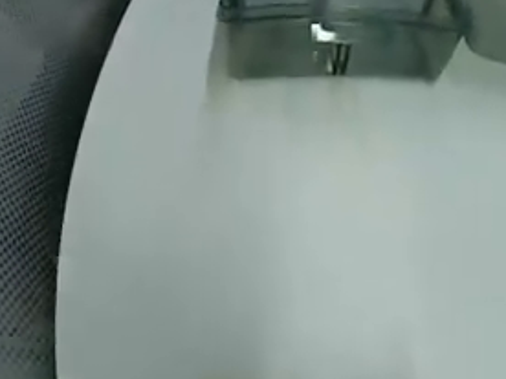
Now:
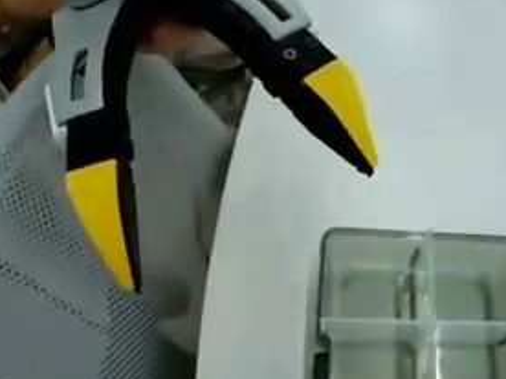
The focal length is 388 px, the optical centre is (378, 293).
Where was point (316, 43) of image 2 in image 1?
out of view
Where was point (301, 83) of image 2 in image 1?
out of view
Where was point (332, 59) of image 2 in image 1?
out of view
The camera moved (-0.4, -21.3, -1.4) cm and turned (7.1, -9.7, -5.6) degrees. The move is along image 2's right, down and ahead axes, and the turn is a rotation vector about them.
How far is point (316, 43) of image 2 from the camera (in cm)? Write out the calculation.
Same point in image 1: out of view, so can't triangulate
Depth ≈ 13.2 cm
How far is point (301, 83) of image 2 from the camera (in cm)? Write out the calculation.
Same point in image 1: out of view, so can't triangulate
Depth ≈ 13.1 cm
